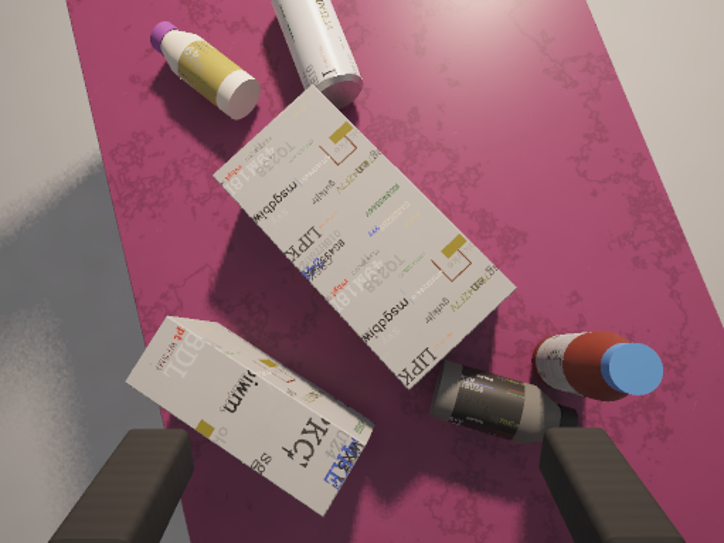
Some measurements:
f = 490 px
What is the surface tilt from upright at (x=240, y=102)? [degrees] 0
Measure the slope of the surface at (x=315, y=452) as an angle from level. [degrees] 0
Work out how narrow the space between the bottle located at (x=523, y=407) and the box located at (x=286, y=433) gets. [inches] 1.9
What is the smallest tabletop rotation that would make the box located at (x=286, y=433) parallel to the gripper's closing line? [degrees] 31
